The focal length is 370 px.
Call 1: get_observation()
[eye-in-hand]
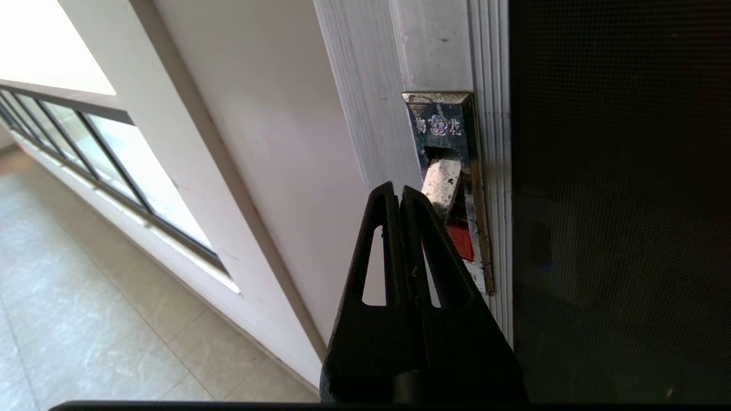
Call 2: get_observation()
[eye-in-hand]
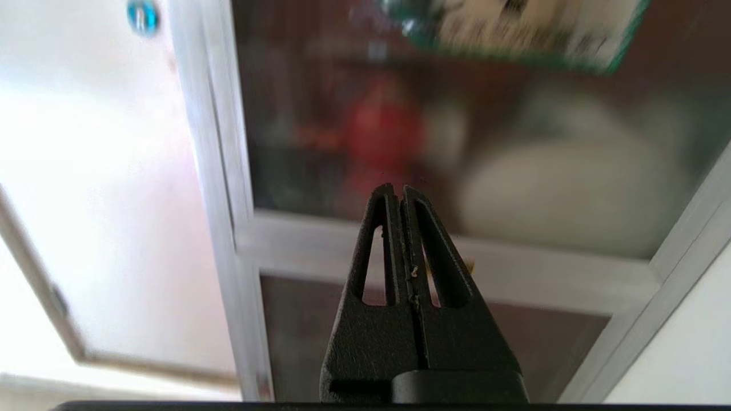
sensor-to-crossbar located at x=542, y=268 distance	0.49 m.
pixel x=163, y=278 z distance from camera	0.91 m.
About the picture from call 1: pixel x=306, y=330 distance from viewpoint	1.09 m.
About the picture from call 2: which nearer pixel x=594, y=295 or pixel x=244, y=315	Pixel x=594, y=295.
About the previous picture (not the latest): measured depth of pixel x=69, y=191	3.91 m.
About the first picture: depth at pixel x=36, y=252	3.03 m.
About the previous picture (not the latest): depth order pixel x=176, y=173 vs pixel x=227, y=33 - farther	Pixel x=176, y=173.
